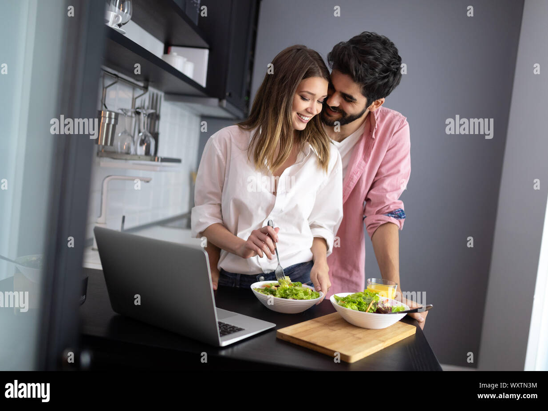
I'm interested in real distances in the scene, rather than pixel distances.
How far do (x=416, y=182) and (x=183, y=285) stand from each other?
228 centimetres

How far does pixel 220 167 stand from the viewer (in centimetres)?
143

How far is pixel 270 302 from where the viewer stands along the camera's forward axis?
1118mm

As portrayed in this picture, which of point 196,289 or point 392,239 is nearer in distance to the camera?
point 196,289

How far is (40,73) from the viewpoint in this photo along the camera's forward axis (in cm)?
59

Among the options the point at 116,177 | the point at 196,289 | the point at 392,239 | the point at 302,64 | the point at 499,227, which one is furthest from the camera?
the point at 499,227

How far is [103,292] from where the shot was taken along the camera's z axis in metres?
1.16

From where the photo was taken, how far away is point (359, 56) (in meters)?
1.55

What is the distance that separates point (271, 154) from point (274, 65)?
0.97 ft

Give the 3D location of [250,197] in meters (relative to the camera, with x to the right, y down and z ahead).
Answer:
(-0.07, -0.02, 1.37)

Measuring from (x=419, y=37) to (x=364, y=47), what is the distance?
1.47m

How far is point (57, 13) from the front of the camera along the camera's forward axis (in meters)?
0.58

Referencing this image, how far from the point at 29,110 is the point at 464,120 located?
270cm

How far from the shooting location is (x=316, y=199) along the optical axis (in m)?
1.51

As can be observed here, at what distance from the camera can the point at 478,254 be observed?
9.28 ft

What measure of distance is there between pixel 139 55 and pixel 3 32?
1121mm

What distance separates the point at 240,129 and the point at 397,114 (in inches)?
29.3

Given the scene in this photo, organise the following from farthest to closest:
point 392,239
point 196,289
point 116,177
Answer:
point 116,177, point 392,239, point 196,289

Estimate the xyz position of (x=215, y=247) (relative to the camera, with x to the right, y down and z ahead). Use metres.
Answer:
(-0.19, 0.14, 1.47)

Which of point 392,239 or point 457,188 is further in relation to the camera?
point 457,188

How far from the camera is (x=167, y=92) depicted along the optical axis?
8.61ft

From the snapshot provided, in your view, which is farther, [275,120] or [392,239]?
[392,239]

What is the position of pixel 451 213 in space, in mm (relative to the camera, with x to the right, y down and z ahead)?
(1102, 48, 2827)
